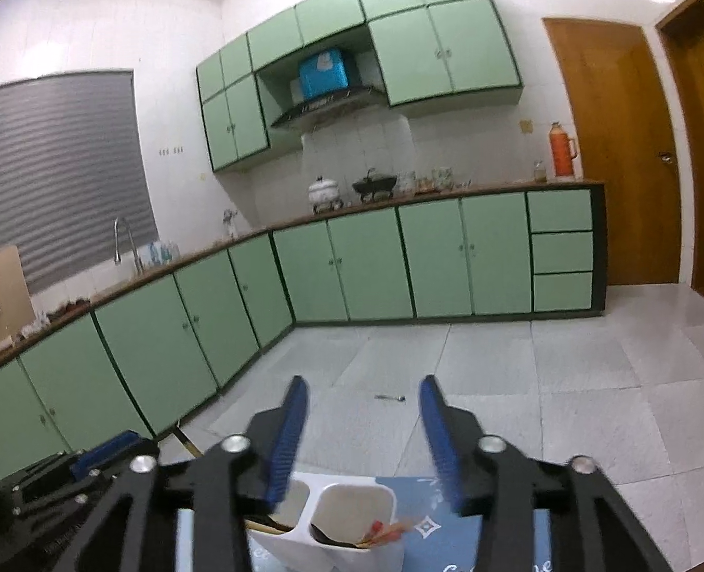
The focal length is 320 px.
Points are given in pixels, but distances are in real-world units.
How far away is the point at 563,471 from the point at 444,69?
1.956m

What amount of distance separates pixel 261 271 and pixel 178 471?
2145 millimetres

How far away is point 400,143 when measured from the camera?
2.142 metres

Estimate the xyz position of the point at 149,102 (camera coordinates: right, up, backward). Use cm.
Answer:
(-154.4, 141.9, -175.9)

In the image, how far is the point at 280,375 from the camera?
176.8 cm

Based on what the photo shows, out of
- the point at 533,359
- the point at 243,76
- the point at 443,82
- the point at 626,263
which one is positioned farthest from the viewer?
the point at 243,76

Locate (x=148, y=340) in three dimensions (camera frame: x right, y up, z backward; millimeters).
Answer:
(-992, -245, -1309)

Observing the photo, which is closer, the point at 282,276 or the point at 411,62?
the point at 411,62

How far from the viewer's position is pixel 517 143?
180.4 centimetres

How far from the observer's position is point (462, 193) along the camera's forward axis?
160.1 centimetres

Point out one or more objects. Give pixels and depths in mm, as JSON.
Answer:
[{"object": "floor", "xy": [597, 409], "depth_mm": 888}]

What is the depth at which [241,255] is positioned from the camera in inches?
77.38

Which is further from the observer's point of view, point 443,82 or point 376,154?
point 376,154

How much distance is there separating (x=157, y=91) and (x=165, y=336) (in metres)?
1.929

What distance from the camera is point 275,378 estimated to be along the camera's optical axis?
173.9 centimetres

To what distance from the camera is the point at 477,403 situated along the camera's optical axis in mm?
1166

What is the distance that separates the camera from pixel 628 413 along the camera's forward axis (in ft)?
2.593

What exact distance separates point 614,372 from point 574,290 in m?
0.596
